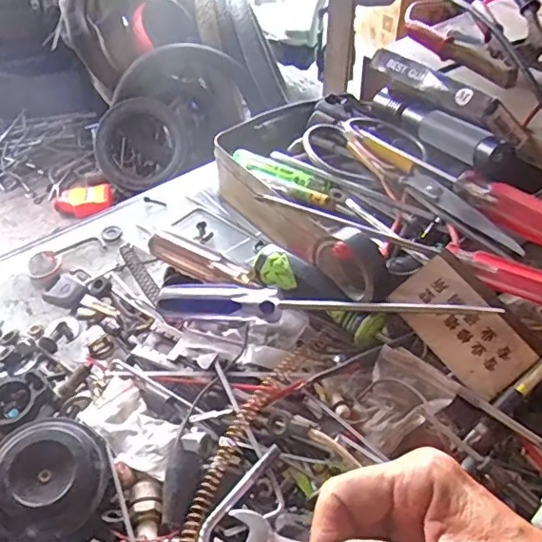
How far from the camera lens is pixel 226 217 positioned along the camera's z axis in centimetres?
52.8

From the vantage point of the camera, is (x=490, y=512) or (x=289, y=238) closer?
(x=490, y=512)

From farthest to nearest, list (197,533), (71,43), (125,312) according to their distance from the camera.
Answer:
(71,43) → (125,312) → (197,533)

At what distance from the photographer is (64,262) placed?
18.82 inches

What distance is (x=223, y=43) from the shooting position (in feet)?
7.413

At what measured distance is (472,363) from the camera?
1.192ft

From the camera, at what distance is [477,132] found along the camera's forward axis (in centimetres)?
45.9

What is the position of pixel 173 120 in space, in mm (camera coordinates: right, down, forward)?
(-408, -628, 2317)

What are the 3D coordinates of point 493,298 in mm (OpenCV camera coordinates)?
(143, 17, 367)

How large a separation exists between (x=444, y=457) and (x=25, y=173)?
7.871 feet

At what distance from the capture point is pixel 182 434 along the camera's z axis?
0.353 metres

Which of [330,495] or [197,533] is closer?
[330,495]

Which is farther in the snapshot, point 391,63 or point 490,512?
point 391,63

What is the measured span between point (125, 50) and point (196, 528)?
89.97 inches

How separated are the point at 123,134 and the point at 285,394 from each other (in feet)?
6.911

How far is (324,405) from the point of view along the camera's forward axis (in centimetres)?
36.7

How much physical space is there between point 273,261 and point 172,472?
6.48 inches

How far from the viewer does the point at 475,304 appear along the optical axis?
36.8 cm

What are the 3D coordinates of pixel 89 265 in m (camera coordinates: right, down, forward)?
(-0.159, -0.005, 0.482)

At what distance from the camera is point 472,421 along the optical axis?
1.160ft

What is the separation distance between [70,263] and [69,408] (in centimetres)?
14.9

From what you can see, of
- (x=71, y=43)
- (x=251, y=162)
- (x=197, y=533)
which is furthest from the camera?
(x=71, y=43)

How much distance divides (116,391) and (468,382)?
0.233 metres
